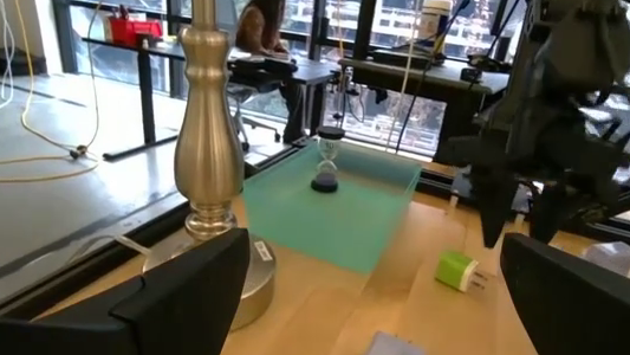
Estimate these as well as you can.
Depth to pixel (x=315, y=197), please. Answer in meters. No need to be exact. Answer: 0.61 meters or so.
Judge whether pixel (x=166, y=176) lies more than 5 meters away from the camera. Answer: No
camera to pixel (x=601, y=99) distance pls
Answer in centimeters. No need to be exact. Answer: Roughly 30 centimeters from the viewpoint.
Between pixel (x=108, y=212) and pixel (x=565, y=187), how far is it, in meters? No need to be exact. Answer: My estimate is 2.21 meters.
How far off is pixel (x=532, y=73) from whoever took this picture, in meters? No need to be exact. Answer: Approximately 0.35 meters.
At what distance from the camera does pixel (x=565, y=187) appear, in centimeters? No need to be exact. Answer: Around 38 centimeters.
